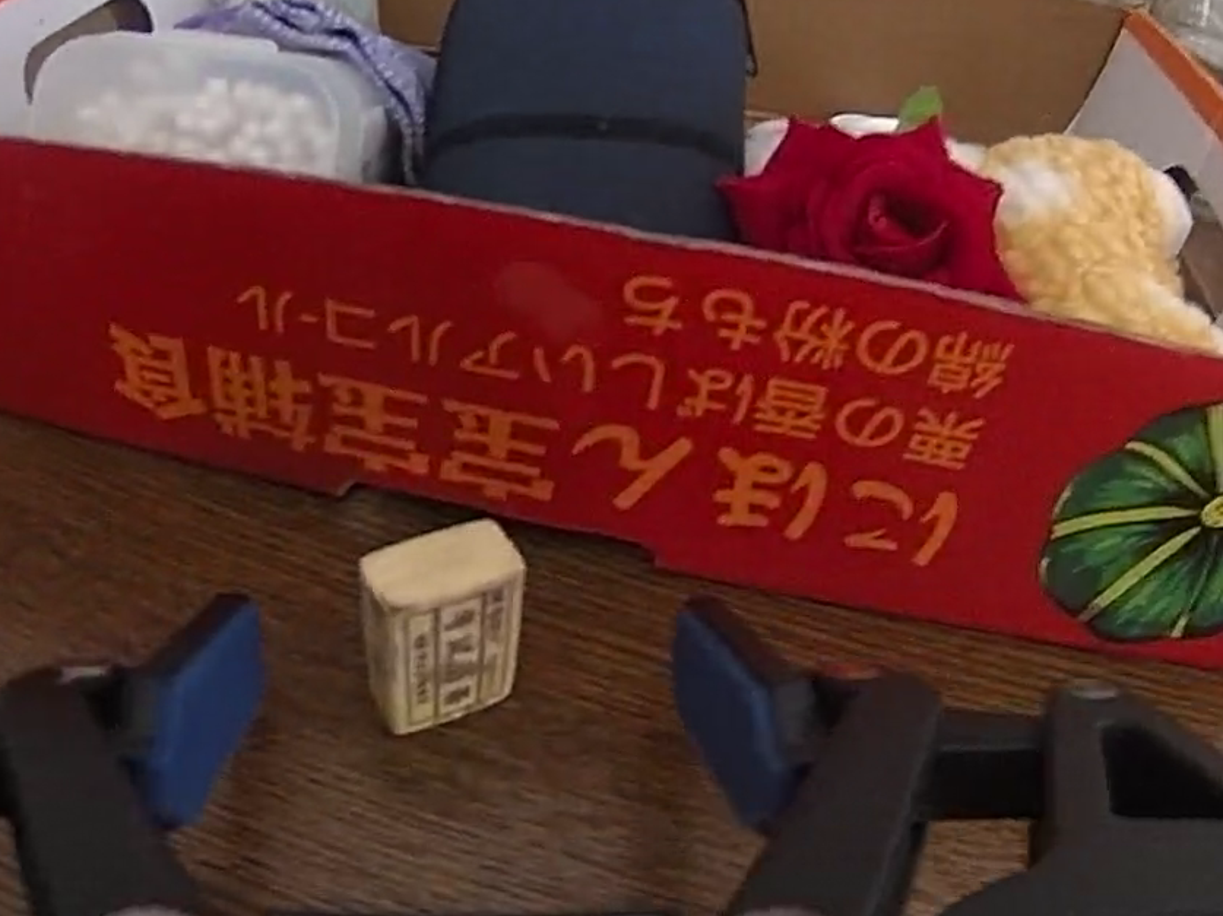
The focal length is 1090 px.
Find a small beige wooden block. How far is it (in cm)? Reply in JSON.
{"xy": [440, 647], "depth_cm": 15.8}
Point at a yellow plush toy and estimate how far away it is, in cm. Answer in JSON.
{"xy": [1087, 221], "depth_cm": 19.9}
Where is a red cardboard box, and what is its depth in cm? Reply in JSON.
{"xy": [612, 418], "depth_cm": 17.6}
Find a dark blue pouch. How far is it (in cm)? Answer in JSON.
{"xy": [583, 97], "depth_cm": 22.5}
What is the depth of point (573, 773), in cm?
16.2
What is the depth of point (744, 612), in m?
0.189
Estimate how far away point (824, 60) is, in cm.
35.4
